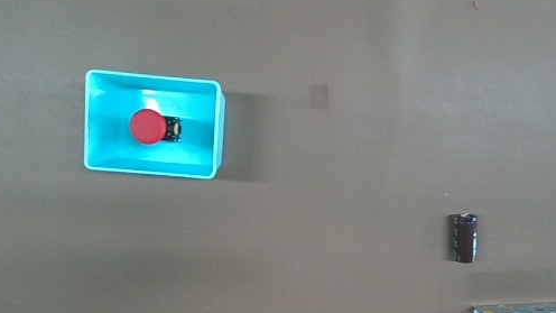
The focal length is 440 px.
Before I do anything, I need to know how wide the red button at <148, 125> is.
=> Something like 3.8 cm.
